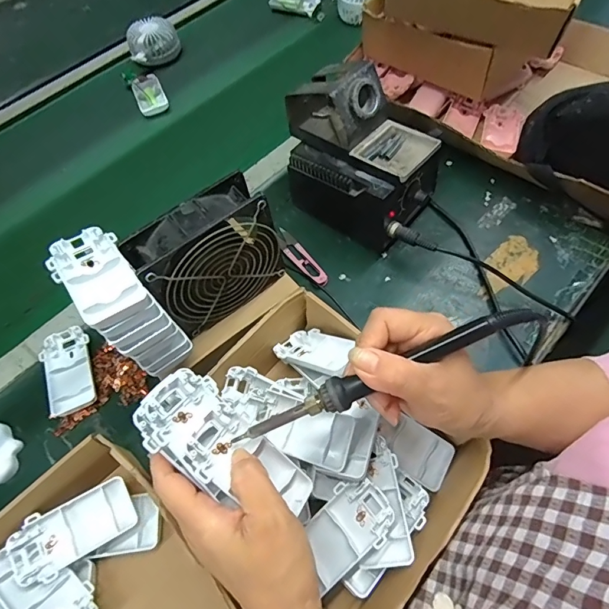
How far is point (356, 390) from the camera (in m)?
0.264
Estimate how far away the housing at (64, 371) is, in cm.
45.3
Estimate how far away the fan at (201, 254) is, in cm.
37.7
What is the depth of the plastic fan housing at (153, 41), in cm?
75.1
